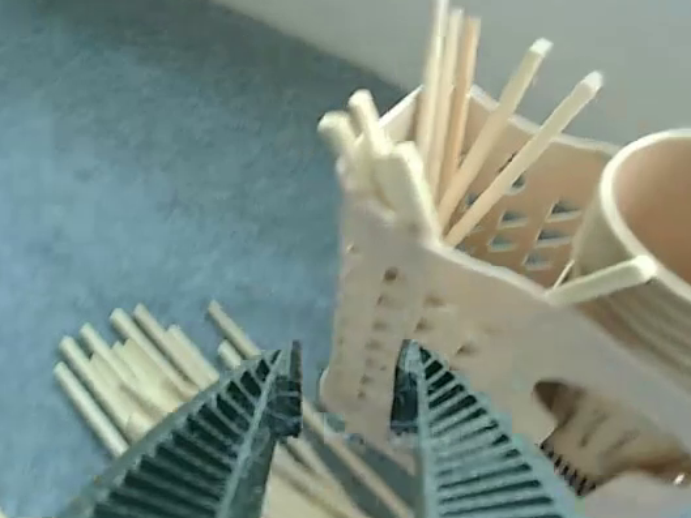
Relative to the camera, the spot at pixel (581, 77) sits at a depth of 39 cm.
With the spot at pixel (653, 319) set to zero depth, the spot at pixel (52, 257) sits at 20 cm.
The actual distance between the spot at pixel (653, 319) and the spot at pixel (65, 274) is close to 30 cm.
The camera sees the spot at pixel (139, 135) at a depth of 42 cm.
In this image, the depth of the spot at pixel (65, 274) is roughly 33 cm.
